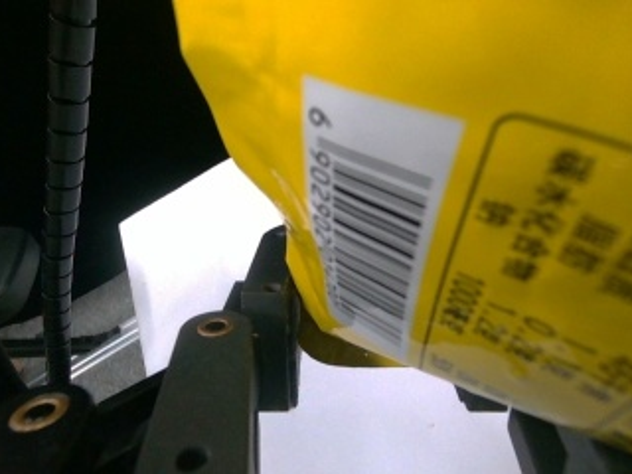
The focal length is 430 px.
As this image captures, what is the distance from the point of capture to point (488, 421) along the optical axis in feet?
0.609

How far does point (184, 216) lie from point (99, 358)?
1125 millimetres

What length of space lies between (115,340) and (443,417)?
133.1 centimetres

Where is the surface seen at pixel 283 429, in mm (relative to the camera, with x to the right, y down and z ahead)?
(-16, 98, 218)

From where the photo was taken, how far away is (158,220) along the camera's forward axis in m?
0.388

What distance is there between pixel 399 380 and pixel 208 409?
0.561 ft

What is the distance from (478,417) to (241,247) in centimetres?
20.0

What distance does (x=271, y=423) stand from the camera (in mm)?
223

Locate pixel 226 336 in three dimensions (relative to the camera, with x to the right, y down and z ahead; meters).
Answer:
(-0.015, 0.017, 0.074)

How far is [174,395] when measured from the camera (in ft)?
0.200

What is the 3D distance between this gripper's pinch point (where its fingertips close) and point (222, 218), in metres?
0.263

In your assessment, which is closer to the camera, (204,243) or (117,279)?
(204,243)

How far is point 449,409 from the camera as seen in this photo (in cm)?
19.5

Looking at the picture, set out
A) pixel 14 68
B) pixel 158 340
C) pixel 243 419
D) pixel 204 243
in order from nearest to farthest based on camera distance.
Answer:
pixel 243 419 → pixel 158 340 → pixel 204 243 → pixel 14 68

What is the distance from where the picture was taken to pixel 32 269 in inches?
10.46

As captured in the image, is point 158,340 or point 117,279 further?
point 117,279

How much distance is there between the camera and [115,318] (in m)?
1.371

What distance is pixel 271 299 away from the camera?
3.21 inches

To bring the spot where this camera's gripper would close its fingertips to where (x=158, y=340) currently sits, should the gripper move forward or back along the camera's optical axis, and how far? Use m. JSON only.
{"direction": "forward", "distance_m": 0.181}

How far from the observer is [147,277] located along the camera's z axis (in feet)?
1.126

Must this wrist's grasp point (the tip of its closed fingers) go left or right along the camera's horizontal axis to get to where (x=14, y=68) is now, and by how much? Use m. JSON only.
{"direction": "left", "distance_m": 0.505}

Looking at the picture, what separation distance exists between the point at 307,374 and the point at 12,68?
2.531 ft

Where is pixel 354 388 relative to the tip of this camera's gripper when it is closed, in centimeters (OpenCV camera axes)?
(0.7, 7.1, 10.6)

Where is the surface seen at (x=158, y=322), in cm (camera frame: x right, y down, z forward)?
(-11.0, 6.0, 30.4)

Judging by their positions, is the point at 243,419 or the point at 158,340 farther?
the point at 158,340

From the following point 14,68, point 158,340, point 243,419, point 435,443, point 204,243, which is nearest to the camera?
point 243,419

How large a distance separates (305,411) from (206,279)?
5.28 inches
